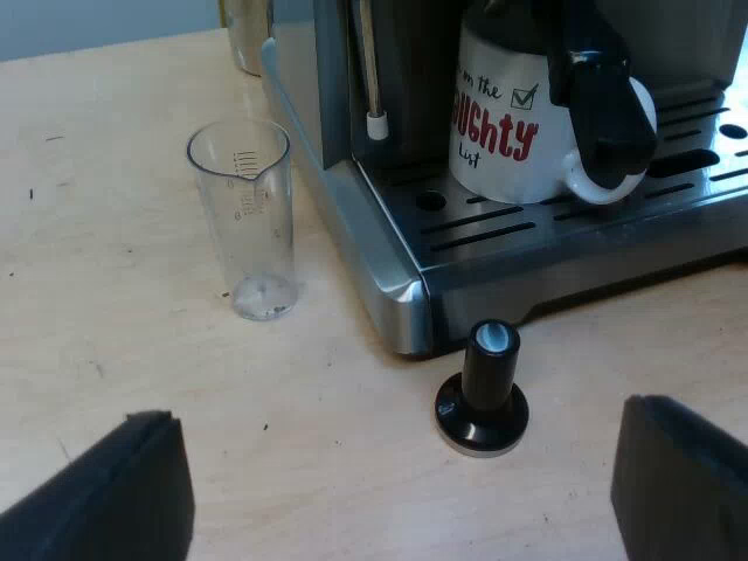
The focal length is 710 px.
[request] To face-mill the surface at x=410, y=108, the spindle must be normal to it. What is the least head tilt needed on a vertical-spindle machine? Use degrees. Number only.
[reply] 89
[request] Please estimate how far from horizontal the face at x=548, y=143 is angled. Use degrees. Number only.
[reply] 86
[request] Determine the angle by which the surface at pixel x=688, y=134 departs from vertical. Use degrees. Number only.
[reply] 89
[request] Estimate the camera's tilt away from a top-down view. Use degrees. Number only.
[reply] 45
